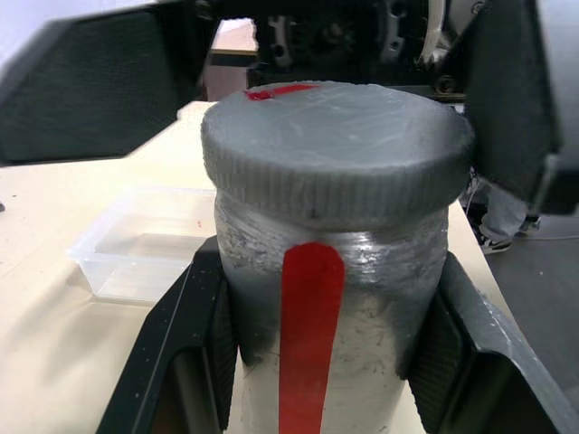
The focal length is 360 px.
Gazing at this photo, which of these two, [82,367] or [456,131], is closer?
[456,131]

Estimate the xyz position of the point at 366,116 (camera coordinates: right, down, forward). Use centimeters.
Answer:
(1.4, -1.9, 6.4)

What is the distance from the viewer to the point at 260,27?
109 millimetres

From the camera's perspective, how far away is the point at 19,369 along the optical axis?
211 mm

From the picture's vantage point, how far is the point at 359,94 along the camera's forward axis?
73mm

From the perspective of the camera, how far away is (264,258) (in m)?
0.060

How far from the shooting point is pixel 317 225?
0.054m

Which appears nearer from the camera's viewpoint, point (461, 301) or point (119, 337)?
point (461, 301)

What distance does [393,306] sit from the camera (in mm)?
61

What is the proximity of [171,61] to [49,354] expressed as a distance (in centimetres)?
21.8

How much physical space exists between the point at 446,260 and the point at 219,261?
0.048 meters

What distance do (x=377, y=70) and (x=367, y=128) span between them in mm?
63

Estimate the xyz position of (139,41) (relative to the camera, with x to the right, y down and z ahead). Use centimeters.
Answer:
(-3.1, -3.7, 7.4)

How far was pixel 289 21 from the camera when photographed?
0.353ft

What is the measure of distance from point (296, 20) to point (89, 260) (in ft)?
0.814

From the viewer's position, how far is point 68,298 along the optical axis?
258mm

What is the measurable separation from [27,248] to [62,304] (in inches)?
3.45

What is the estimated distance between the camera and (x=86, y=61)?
6.3 cm

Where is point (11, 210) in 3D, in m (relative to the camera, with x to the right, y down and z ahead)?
(-0.279, -0.008, 0.352)

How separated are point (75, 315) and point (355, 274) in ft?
0.835
